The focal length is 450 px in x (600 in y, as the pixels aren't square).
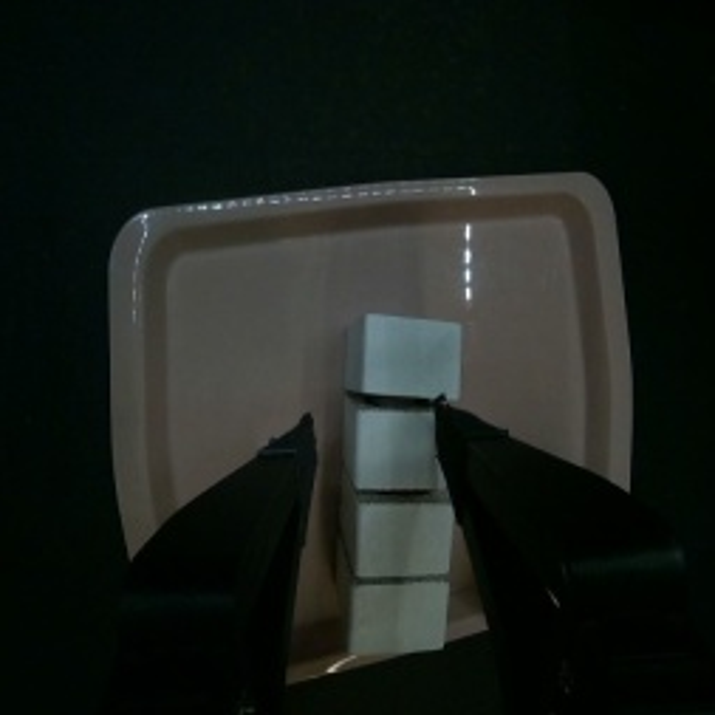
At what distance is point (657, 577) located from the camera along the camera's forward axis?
71mm

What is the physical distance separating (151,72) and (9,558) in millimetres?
154

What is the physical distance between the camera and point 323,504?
190 millimetres

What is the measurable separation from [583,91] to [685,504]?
0.162m

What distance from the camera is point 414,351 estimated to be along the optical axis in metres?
0.158

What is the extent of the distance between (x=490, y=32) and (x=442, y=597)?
0.181 m

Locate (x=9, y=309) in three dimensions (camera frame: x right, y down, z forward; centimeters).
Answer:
(-13.4, -1.4, 17.0)

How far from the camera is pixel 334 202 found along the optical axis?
0.185m

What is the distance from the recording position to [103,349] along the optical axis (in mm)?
176

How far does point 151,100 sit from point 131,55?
15mm

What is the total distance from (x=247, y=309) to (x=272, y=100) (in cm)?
6.6

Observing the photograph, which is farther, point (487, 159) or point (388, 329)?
point (487, 159)

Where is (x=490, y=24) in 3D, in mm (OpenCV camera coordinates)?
(60, -113, 198)

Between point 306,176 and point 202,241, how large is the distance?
0.156 feet

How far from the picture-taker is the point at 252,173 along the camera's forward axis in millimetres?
184

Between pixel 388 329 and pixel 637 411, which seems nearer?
pixel 388 329

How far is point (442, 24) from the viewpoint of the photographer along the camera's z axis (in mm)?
195

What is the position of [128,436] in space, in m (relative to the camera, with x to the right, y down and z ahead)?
(-0.088, 0.023, 0.169)

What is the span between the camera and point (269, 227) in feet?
0.599

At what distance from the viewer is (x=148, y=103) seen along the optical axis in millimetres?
177

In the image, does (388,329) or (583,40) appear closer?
(388,329)
